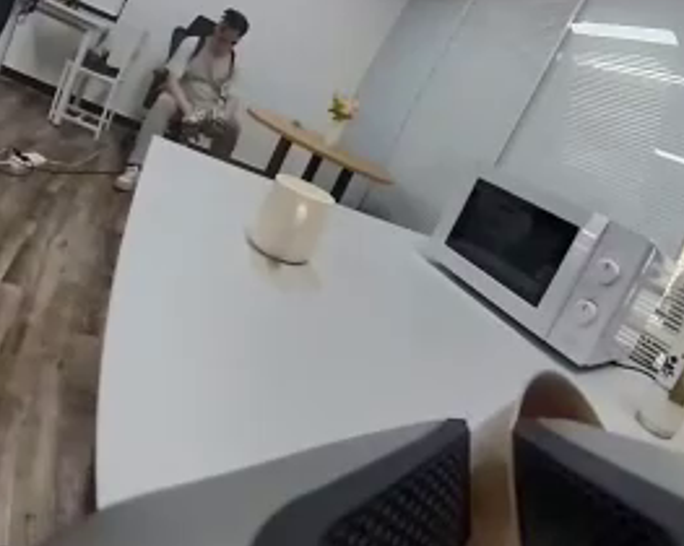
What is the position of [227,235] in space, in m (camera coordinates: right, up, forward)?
(-0.145, 0.045, 0.513)

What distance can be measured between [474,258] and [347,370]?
18.64 inches

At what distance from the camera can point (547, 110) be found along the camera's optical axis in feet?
5.534

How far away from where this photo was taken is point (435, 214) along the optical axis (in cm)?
222.8

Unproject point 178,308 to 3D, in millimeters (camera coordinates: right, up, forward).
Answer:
(-136, -30, 339)

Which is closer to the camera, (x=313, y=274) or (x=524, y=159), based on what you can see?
(x=313, y=274)

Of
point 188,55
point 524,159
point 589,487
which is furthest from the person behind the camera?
point 188,55

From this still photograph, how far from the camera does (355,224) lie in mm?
844

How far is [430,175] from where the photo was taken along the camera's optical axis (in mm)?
2348

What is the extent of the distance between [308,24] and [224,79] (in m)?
1.179

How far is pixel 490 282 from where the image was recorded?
2.301 feet

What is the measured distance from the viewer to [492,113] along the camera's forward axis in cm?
200.9

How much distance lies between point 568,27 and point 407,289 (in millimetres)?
2046

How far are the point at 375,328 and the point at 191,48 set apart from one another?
9.076ft

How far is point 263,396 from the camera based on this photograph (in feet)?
0.944

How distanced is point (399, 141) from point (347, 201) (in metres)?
0.652

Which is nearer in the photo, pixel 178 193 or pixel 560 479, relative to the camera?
pixel 560 479

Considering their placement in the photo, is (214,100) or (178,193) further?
(214,100)

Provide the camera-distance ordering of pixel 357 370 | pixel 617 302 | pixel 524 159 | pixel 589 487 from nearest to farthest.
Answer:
pixel 589 487
pixel 357 370
pixel 617 302
pixel 524 159

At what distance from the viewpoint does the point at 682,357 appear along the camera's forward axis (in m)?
0.399

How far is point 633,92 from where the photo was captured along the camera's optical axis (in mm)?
1294

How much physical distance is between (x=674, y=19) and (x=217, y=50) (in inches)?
105.79

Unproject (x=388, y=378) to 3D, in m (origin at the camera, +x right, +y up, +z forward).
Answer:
(0.041, -0.100, 0.370)
